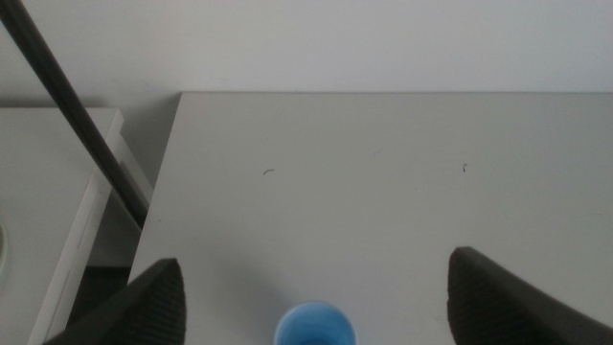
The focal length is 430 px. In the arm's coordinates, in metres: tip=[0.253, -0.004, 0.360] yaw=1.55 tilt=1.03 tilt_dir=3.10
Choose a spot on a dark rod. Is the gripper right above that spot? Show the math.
Dark rod: pixel (78, 114)
Going straight down, the gripper lands: below the picture
Offset right in the picture: about -0.219 m
Offset up in the picture: about 0.260 m
Picture right, in the arm's axes = (cos(yaw), sin(yaw)) = (cos(1.55), sin(1.55)) = (0.021, 1.000)
Picture up, in the arm's axes = (-sin(yaw), cos(yaw)) = (-1.000, 0.021)
Move = offset right * picture right + offset up * picture up = -0.219 * (0.021, 1.000) + 0.260 * (-1.000, 0.021) = (-0.265, -0.214) m
New position = tip + move = (0.253, -0.004) + (-0.265, -0.214) = (-0.012, -0.218) m
Length of the move = sqrt((-0.265)^2 + (-0.214)^2) = 0.341 m
Lined up (within 0.02 m)? 0.341 >= 0.02, so no
